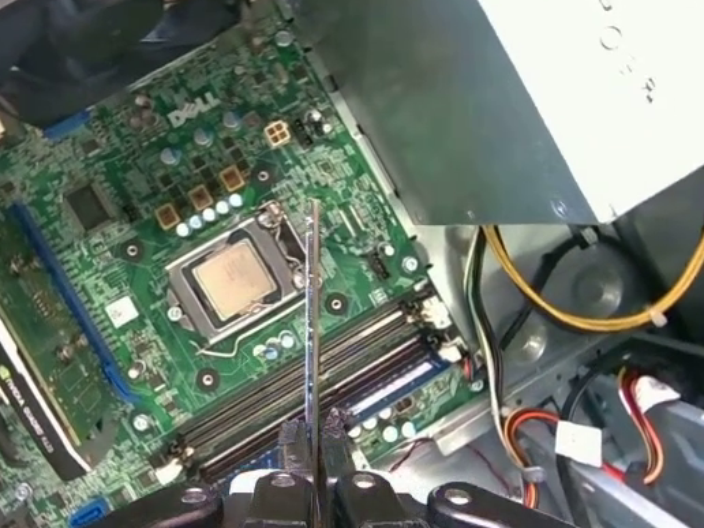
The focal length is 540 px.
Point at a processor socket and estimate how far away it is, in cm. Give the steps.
Position in the image: (236, 283)
Edges: (214, 239), (265, 323)
Apparent size = √((265 - 214)² + (323 - 239)²) = 98 px
Real size ≈ 4.9 cm
Distance = focal length · real size / apparent size = 540 · 4.9 / 98 = 27.0 cm
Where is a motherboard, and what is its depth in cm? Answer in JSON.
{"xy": [85, 280], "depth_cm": 26.8}
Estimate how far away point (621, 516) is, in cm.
19.6
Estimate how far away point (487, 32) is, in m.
0.14
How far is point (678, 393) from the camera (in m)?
0.23
